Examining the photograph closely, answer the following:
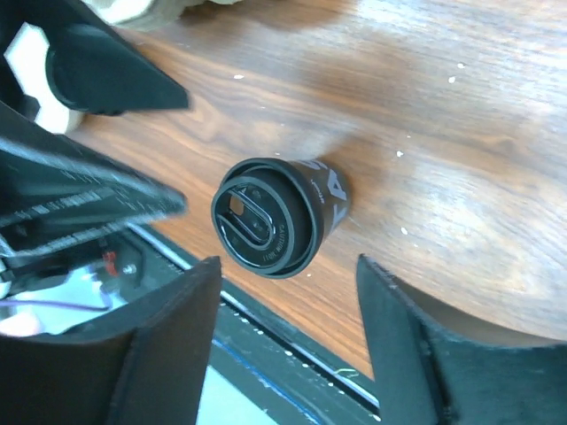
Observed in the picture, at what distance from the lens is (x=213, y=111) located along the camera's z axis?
1.203 feet

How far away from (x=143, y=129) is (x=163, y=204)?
1.003 feet

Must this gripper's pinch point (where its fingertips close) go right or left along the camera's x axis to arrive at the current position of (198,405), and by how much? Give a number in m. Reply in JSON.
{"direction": "left", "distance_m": 0.027}

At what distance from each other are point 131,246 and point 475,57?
0.472m

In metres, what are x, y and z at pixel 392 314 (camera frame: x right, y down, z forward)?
(0.027, 0.026, 0.092)

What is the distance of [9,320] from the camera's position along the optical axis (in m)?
0.767

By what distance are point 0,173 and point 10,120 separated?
0.027 meters

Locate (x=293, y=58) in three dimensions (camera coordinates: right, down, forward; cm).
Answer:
(0.3, -14.0, 30.5)

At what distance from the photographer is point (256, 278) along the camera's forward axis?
0.400 metres

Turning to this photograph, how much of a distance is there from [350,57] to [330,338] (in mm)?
272

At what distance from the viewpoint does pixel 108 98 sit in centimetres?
22.2

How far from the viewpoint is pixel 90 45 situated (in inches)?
7.74

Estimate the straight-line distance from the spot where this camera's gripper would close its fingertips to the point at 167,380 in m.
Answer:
0.077

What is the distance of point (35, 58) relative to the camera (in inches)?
18.21

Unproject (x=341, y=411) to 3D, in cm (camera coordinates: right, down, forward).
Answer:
(5.7, 21.5, 38.5)

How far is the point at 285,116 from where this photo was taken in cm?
32.4

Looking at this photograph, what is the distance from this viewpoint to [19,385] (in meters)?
0.041

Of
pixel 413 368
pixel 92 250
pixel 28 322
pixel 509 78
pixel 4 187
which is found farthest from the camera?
pixel 28 322

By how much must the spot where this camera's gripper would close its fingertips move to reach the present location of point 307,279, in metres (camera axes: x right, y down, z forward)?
(0.019, 0.046, 0.212)

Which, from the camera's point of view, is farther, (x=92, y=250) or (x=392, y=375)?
(x=92, y=250)

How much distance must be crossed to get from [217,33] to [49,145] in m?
0.257

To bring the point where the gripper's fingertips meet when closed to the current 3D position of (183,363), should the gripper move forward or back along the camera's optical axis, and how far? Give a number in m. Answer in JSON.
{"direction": "back", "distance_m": 0.058}

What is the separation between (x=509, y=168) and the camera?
24.3 cm

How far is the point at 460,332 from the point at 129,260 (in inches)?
20.58

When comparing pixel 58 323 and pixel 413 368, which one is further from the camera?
pixel 58 323

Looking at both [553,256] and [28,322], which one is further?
[28,322]

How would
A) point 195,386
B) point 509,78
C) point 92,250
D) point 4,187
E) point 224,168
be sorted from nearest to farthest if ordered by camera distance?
point 195,386, point 4,187, point 509,78, point 224,168, point 92,250
